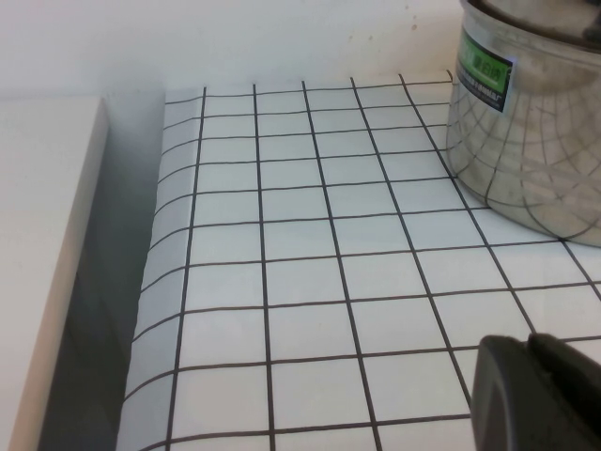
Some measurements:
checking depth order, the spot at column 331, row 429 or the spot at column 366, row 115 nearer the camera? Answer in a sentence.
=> The spot at column 331, row 429 is closer to the camera.
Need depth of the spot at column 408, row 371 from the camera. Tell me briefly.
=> 29.9 centimeters, roughly.
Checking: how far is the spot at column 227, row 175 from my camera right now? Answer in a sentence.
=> I'd say 44.5 centimeters.
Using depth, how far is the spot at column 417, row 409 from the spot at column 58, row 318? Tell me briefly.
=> 23.6 centimeters
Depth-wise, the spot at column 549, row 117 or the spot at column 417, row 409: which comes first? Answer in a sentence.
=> Pretty sure it's the spot at column 417, row 409.
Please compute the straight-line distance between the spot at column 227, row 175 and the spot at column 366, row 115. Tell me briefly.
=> Estimated: 14.8 centimeters.
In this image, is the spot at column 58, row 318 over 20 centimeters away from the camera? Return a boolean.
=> true
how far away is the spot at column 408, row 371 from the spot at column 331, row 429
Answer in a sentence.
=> It comes to 5.4 centimeters.
